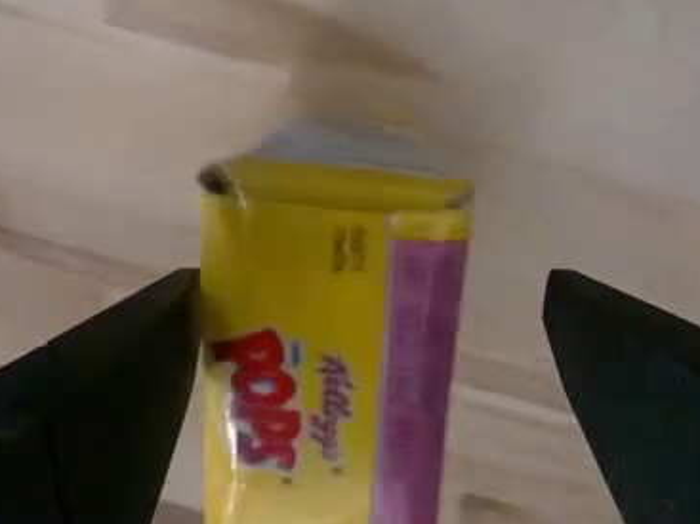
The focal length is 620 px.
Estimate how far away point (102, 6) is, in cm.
21.6
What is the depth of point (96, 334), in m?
0.076
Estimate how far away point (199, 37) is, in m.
0.215
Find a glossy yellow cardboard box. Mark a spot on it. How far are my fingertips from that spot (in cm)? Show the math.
Where the fingertips would meet: pixel (383, 299), depth ≈ 11.0 cm
Glossy yellow cardboard box: pixel (327, 347), depth ≈ 9.1 cm
Ahead = object depth - fingertip depth = 9.1 - 11.0 = -1.9 cm
Right of the fingertips ≈ -1.0 cm
Down from the fingertips ≈ 0.4 cm
Straight-line distance = √(ahead² + right² + down²) = √((-1.9)² + (-1.0)² + 0.4²) = 2.2 cm
